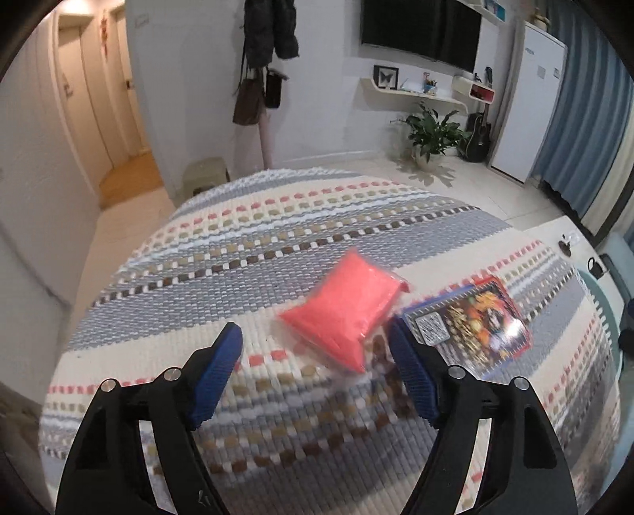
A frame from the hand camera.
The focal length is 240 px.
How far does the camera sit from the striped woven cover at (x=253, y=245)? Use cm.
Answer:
Roughly 17.5 centimeters.
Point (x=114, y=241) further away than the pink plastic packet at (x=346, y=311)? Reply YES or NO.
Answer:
YES.
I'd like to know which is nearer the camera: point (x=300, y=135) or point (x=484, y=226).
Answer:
Point (x=484, y=226).
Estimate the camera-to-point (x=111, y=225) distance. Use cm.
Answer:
Roughly 131.5 centimeters.
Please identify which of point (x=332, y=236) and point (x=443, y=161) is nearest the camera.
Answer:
Point (x=332, y=236).
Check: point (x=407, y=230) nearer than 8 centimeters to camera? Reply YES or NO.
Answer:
NO.
